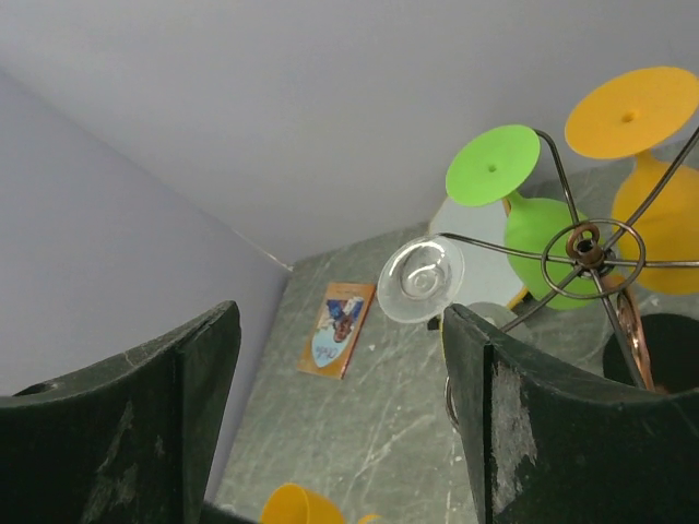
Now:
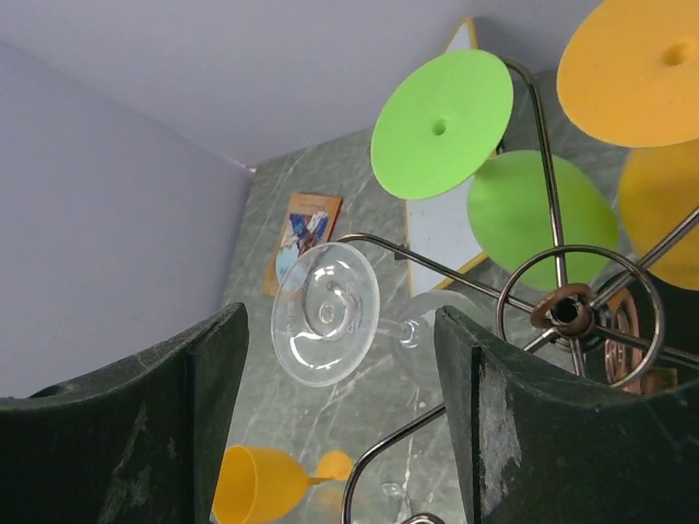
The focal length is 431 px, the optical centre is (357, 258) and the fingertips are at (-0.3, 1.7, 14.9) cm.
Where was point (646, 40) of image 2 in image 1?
[612, 112]
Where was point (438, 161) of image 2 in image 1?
[491, 185]
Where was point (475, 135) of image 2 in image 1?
[517, 168]
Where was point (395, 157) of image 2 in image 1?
[462, 186]
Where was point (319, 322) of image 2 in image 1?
[413, 287]
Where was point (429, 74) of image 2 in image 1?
[484, 140]
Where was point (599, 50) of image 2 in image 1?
[587, 117]
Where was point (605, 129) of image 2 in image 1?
[597, 152]
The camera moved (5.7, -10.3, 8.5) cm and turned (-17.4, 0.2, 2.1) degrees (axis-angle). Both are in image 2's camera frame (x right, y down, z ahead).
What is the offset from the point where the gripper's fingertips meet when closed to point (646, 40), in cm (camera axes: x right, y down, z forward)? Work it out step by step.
Match in image 1: (612, 112)
Lens distortion: small
With the camera's turn undone = (612, 112) rotated by (17.4, -0.2, -2.1) degrees = (646, -68)
Disparity in y = -68 − 40 = -108 px
Pixels from centre = -68 − 258 = -326 px
Depth = (focal length × move down − pixels from centre × move ahead) ÷ disparity = (431 × (-10.3) − (-326) × 8.5) ÷ (-108) = (-4439.3 − (-2771)) ÷ (-108) = -1668.3 ÷ (-108) = 15.4 cm
Right of the camera ≈ 10.4 cm
Down from the camera ≈ -7.9 cm
From the fingertips = (right, down, depth) − fingertips = (10.4, -7.9, 15.4) − (-0.3, 1.7, 14.9) = (10.7, -9.6, 0.5) cm
Between the fingers? no
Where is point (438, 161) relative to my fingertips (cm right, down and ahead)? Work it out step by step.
Match in image 1: (491, 185)
Lens distortion: small
With the camera's turn undone = (491, 185) rotated by (17.4, -0.2, -2.1) degrees = (498, 33)
Disparity in y = 33 − 161 = -128 px
Pixels from centre = 33 − 258 = -225 px
Depth = (focal length × move down − pixels from centre × move ahead) ÷ disparity = (431 × (-10.3) − (-225) × 8.5) ÷ (-128) = (-4439.3 − (-1912.5)) ÷ (-128) = -2526.8 ÷ (-128) = 19.7 cm
Right of the camera = (x − centre x) × depth ÷ focal length = (438 − 357) × 19.7 ÷ 431 = 3.7 cm
Down from the camera = (y − centre y) × depth ÷ focal length = (161 − 258) × 19.7 ÷ 431 = -4.4 cm
From the fingertips = (right, down, depth) − fingertips = (3.7, -4.4, 19.7) − (-0.3, 1.7, 14.9) = (4.0, -6.1, 4.8) cm
Between the fingers? no
